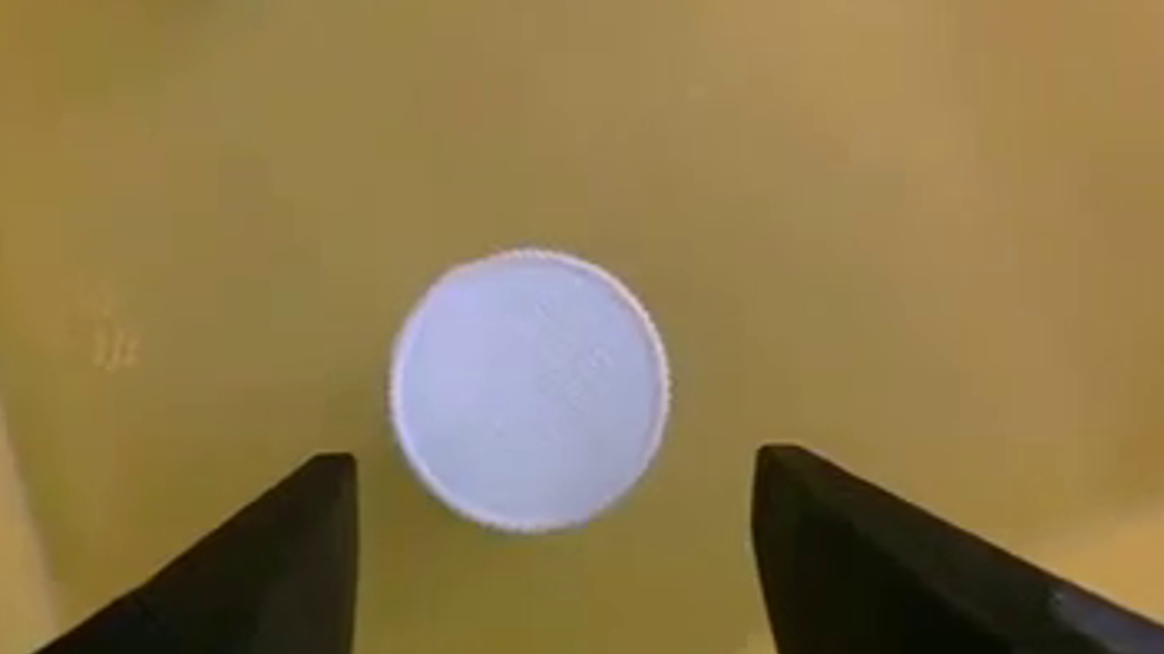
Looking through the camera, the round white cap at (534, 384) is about ten centimetres away.
